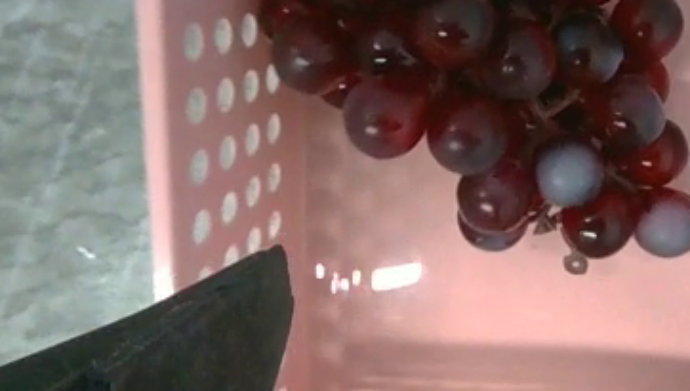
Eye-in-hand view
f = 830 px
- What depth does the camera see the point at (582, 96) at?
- 214 millimeters
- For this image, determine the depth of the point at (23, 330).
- 320 millimeters
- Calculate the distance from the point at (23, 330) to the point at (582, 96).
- 214 millimeters
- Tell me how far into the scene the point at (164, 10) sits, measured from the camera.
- 188 millimeters
